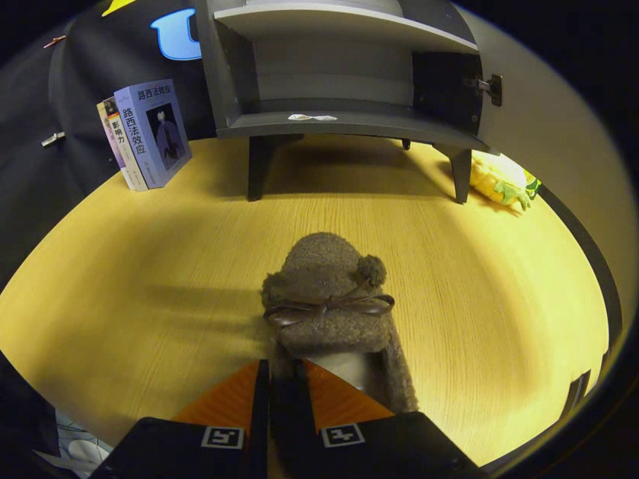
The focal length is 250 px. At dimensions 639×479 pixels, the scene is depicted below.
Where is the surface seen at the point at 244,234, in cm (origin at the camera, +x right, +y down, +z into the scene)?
(-8.6, -0.7, 27.8)

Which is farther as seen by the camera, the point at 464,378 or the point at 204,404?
the point at 464,378

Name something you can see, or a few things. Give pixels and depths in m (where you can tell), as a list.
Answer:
- brown fuzzy slipper [330,295]
- grey shoe cabinet [343,66]
- wooden table [129,281]: 0.212 m

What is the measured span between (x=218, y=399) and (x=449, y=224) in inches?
13.53

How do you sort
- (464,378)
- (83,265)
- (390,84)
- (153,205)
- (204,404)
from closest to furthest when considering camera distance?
1. (204,404)
2. (464,378)
3. (83,265)
4. (153,205)
5. (390,84)

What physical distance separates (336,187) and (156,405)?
372 millimetres

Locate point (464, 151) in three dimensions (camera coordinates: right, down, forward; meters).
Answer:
(0.215, -0.148, 0.298)

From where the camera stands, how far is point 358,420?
2.74 inches

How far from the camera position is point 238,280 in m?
0.227

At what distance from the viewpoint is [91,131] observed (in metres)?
0.448

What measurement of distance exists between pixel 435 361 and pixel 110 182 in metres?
0.685

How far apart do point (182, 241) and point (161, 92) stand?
328 millimetres

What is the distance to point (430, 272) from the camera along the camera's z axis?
249 mm

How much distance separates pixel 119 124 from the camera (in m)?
0.258

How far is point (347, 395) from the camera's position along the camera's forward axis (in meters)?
0.091

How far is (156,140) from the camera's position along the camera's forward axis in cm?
32.5

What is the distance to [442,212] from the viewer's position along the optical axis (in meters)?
0.338

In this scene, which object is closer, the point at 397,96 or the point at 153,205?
the point at 153,205
